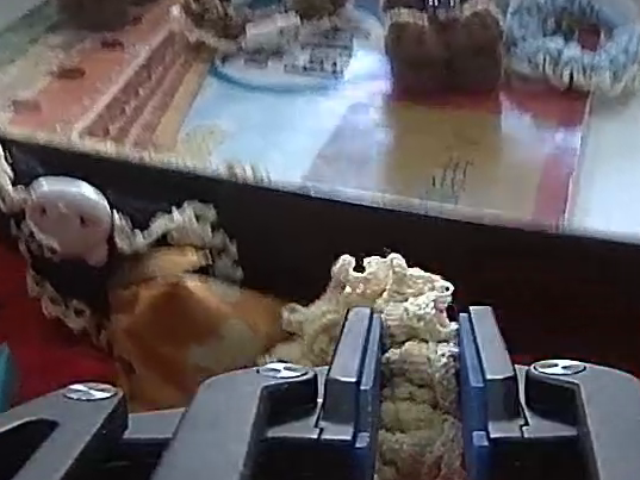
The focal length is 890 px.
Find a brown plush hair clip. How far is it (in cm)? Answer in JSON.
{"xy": [442, 22], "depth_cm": 31.7}
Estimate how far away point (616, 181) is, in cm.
27.8
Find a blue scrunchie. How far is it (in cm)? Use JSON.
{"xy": [542, 11], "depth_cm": 35.0}
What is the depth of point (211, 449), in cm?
7.5
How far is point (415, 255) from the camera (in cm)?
21.1
